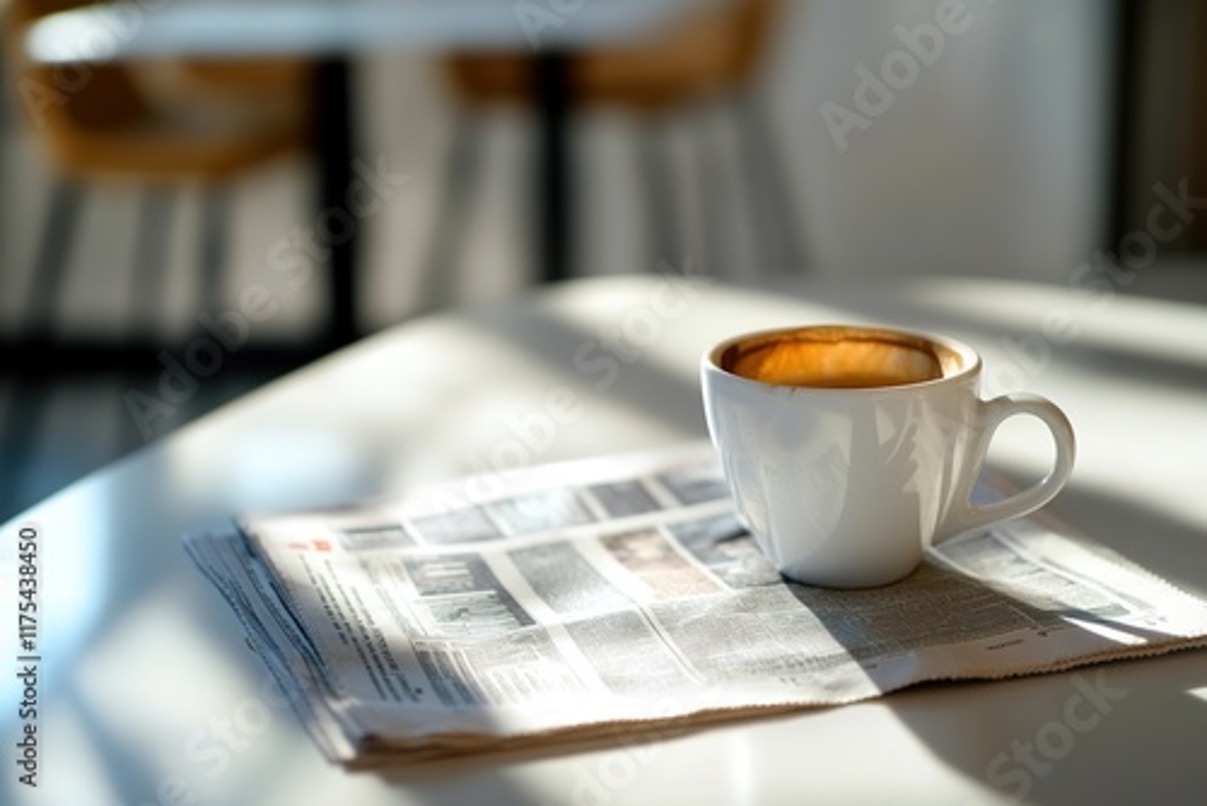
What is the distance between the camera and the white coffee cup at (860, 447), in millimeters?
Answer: 814 millimeters
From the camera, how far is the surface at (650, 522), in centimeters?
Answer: 89.8 centimeters
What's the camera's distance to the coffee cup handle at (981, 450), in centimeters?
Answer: 84.3 centimeters
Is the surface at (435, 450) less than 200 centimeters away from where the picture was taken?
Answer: Yes
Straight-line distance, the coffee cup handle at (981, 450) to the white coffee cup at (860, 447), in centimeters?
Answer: 4.9 centimeters
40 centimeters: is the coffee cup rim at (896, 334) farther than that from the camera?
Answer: Yes
